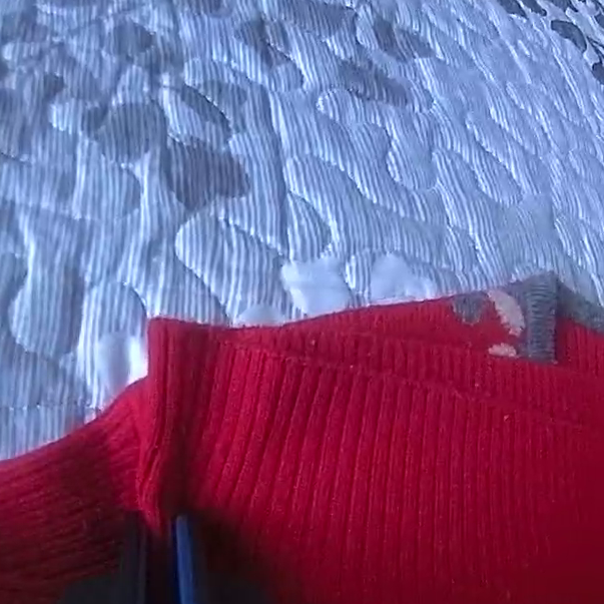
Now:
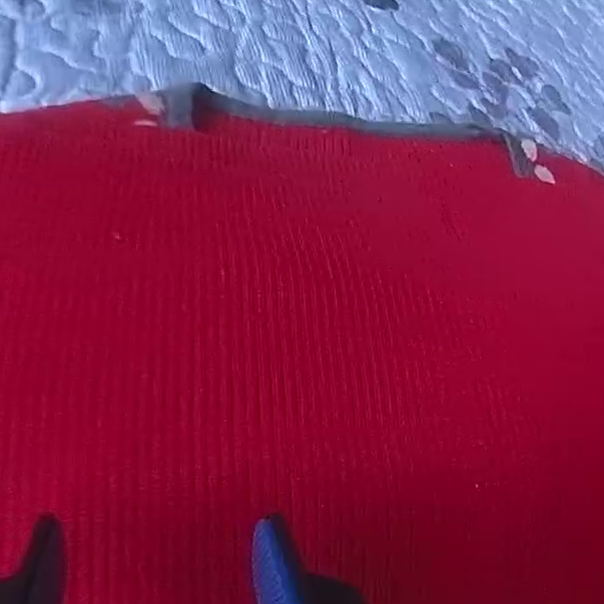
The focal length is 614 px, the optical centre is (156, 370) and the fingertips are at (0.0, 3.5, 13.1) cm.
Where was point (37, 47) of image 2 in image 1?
[312, 151]
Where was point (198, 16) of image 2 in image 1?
[499, 126]
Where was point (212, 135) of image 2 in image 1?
[576, 373]
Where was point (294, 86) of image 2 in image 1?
out of view
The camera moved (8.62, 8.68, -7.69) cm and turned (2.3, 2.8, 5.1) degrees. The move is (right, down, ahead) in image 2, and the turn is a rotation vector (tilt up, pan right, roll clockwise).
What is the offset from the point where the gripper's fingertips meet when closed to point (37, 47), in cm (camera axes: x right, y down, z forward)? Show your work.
Same point in image 1: (312, 151)
Lens distortion: too large to triangulate
Depth ≈ 24.9 cm
Right of the camera ≈ -5.5 cm
Down from the camera ≈ -14.7 cm
From the fingertips = (right, down, depth) − fingertips = (-5.5, -14.7, 24.9) − (0.0, 3.5, 13.1) = (-5.5, -18.2, 11.8) cm
Would closing now pinch that exact spot? no
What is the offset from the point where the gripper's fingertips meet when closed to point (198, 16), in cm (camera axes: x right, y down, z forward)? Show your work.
Same point in image 1: (499, 126)
Lens distortion: too large to triangulate
Depth ≈ 27.0 cm
Right of the camera ≈ 2.1 cm
Down from the camera ≈ -17.7 cm
From the fingertips = (right, down, depth) − fingertips = (2.1, -17.7, 27.0) − (0.0, 3.5, 13.1) = (2.1, -21.2, 13.9) cm
Would closing now pinch that exact spot? no
